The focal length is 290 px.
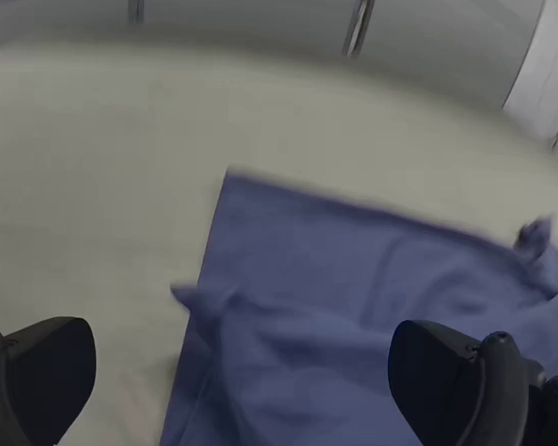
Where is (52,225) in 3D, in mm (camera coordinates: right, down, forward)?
(-207, 8, 211)

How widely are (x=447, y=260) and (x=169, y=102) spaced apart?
436 millimetres

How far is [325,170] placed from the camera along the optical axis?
35.4 cm

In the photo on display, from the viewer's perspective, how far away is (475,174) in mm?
461

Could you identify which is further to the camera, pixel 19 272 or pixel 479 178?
pixel 479 178

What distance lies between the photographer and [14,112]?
11.63 inches

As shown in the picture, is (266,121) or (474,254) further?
(266,121)

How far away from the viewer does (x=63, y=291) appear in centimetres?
18.0

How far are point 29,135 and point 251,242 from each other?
33.1 cm

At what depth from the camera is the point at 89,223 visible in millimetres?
226

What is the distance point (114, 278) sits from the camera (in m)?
0.20

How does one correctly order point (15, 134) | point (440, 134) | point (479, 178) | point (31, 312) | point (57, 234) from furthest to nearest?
1. point (440, 134)
2. point (479, 178)
3. point (15, 134)
4. point (57, 234)
5. point (31, 312)

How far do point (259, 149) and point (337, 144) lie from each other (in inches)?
4.86

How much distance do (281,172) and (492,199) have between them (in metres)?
0.38

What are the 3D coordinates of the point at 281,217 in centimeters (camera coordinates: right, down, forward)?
(0.2, -0.5, 28.6)

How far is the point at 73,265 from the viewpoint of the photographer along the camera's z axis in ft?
0.64

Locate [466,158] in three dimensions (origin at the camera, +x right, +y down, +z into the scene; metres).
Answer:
(0.380, -0.117, 0.496)

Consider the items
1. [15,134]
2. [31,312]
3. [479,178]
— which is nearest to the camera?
[31,312]

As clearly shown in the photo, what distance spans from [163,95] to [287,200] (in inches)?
10.79

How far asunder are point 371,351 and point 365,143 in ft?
1.03

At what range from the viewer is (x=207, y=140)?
342 millimetres

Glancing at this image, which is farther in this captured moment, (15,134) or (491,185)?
(491,185)

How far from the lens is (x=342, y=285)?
255 millimetres
